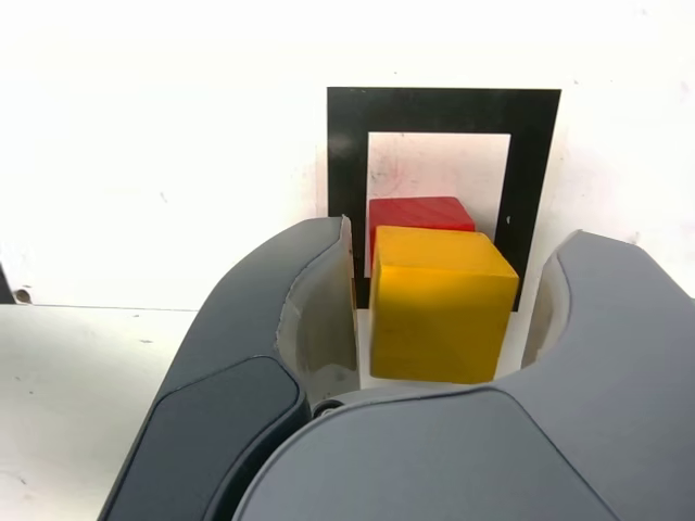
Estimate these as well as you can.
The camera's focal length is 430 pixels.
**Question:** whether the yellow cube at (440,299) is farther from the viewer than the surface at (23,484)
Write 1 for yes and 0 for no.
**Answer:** 0

